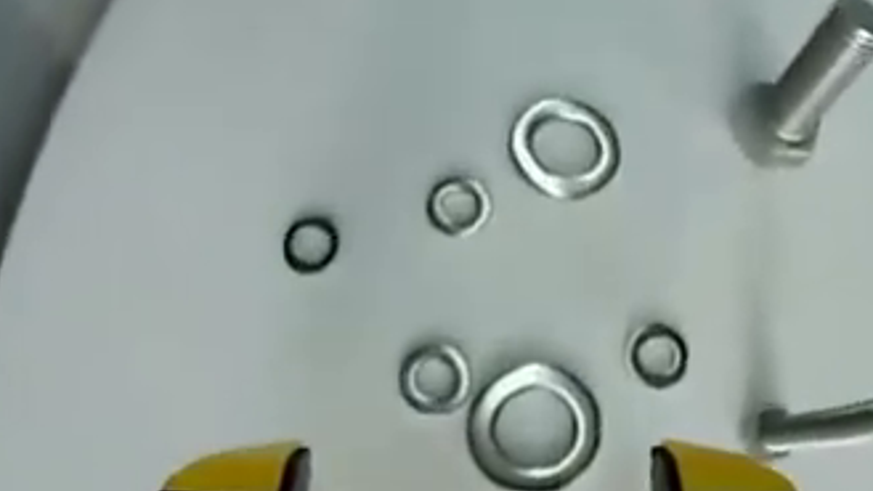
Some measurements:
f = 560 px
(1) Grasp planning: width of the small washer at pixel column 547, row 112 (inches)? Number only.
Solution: 1.4
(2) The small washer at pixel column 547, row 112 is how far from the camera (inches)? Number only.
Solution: 7.1
